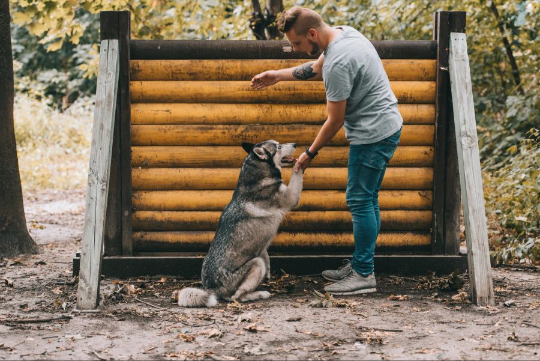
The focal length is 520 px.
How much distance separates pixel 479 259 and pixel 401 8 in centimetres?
728

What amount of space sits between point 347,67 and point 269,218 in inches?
62.6

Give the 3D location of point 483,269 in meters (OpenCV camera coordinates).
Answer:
(1.81, 0.76, 4.42)

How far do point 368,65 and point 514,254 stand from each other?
2975 millimetres

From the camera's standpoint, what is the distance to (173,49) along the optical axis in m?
5.41

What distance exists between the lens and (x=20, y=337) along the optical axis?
12.3 ft

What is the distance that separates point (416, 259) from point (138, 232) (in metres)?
2.92

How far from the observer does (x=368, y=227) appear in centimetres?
463

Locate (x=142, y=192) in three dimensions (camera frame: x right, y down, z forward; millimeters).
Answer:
(-1345, 127, 5496)

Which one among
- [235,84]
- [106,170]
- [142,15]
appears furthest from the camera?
[142,15]

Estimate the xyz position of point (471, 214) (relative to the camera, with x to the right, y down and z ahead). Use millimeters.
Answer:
(1745, 296, 4516)

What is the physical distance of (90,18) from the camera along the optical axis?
23.0 meters

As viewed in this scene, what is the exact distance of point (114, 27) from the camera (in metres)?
5.20

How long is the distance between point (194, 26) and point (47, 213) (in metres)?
4.78

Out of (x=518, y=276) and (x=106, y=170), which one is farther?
(x=518, y=276)

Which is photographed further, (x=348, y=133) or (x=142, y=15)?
(x=142, y=15)

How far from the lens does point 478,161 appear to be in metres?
4.62

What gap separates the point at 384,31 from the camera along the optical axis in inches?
432

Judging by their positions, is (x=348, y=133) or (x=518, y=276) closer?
(x=348, y=133)

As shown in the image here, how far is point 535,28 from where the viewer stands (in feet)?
32.1

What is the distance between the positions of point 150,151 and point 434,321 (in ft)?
10.6

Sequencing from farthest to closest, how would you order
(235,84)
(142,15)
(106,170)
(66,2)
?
1. (142,15)
2. (66,2)
3. (235,84)
4. (106,170)

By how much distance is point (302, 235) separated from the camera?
556cm
